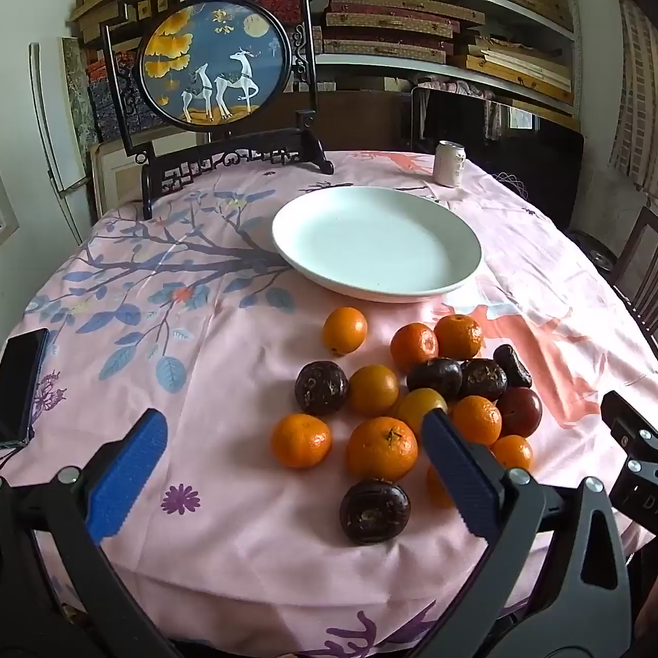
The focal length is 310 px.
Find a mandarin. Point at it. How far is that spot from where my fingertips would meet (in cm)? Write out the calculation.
Where the fingertips would meet: at (291, 402), depth ≈ 13.1 cm
Mandarin: at (300, 440), depth ≈ 17.7 cm
Ahead = object depth − fingertip depth = 17.7 − 13.1 = 4.6 cm
Right of the fingertips ≈ 0.5 cm
Down from the fingertips ≈ 3.7 cm
Total distance = √(ahead² + right² + down²) = √(4.6² + 0.5² + 3.7²) = 5.9 cm
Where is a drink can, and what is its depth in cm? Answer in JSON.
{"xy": [450, 163], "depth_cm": 49.9}
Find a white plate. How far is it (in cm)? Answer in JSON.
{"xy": [376, 242], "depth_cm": 37.0}
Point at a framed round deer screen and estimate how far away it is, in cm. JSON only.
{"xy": [211, 66], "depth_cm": 42.2}
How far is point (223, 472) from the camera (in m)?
0.188
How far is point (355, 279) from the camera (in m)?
0.317
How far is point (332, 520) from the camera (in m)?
0.159
